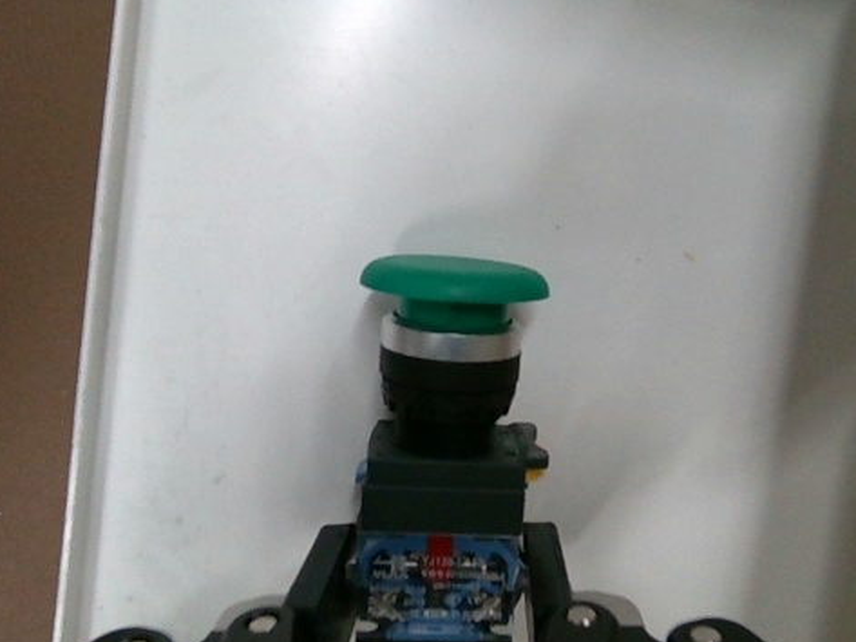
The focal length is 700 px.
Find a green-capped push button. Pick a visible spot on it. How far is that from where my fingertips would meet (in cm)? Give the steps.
Where the fingertips would meet: pixel (437, 561), depth ≈ 16.4 cm
Green-capped push button: pixel (449, 293), depth ≈ 12.5 cm
Forward = object depth − fingertip depth = 12.5 − 16.4 = -3.9 cm
Right of the fingertips ≈ 0.5 cm
Down from the fingertips ≈ -6.2 cm
Total distance = √(forward² + right² + down²) = √((-3.9)² + 0.5² + (-6.2)²) = 7.3 cm
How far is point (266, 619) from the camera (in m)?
0.12
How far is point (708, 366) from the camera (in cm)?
17.0
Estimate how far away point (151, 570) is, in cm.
16.1
